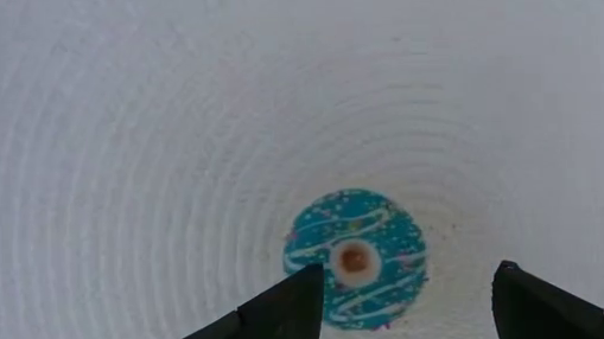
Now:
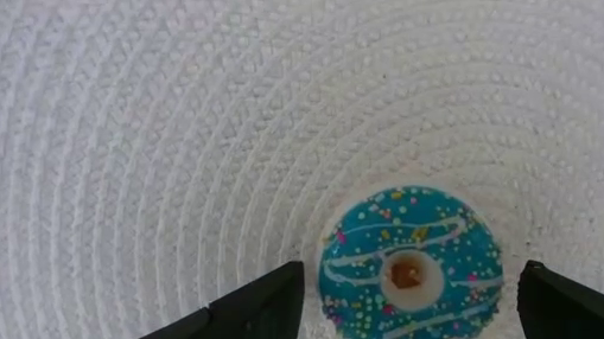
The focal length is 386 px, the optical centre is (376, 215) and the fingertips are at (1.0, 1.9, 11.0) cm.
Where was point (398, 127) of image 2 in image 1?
[334, 146]
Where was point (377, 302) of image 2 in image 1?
[330, 283]
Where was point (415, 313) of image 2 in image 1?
[362, 288]
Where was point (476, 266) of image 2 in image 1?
[402, 244]
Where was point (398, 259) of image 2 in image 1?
[345, 248]
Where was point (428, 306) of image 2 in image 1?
[371, 281]
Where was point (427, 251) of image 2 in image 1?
[364, 238]
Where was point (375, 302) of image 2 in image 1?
[328, 283]
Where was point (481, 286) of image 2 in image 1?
[408, 259]
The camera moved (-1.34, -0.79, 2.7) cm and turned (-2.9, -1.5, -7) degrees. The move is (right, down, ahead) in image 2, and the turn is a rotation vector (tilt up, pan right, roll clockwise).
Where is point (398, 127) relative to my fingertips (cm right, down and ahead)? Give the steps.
Same point in image 1: (334, 146)
Lens distortion: small
Without the rotation = (334, 146) rotated by (2.9, 1.5, 7) degrees = (354, 122)
Shift in x = 354 - 398 = -44 px
Pixels from centre = 354 - 376 = -22 px
Depth = (focal length · move right - pixels from centre · move ahead) / shift = (386 · (-1.34) - (-22) · 2.7) / (-44) = (-517.24 - (-59.4)) / (-44) = -457.84 / (-44) = 10.4 cm
Right of the camera = (x - centre x) · depth / focal length = (398 - 376) · 10.4 / 386 = 0.6 cm
Down from the camera = (y - centre y) · depth / focal length = (127 - 215) · 10.4 / 386 = -2.4 cm
From the fingertips = (right, down, depth) - fingertips = (0.6, -2.4, 10.4) - (1.0, 1.9, 11.0) = (-0.4, -4.3, -0.6) cm
If I closed now, would that point be between the fingertips? no
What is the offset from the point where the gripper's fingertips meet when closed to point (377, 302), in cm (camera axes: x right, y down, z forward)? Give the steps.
Same point in image 1: (330, 283)
Lens distortion: small
Without the rotation = (330, 283) rotated by (2.9, 1.5, 7) degrees = (334, 257)
Shift in y = 257 - 302 = -45 px
Pixels from centre = 257 - 215 = 42 px
Depth = (focal length · move down - pixels from centre · move ahead) / shift = (386 · (-0.79) - 42 · 2.7) / (-45) = (-304.94 - 113.4) / (-45) = -418.34 / (-45) = 9.3 cm
Right of the camera = (x - centre x) · depth / focal length = (377 - 376) · 9.3 / 386 = 0.0 cm
Down from the camera = (y - centre y) · depth / focal length = (302 - 215) · 9.3 / 386 = 2.1 cm
From the fingertips = (right, down, depth) - fingertips = (0.0, 2.1, 9.3) - (1.0, 1.9, 11.0) = (-1.0, 0.2, -1.7) cm
If I closed now, would that point be between the fingertips? yes
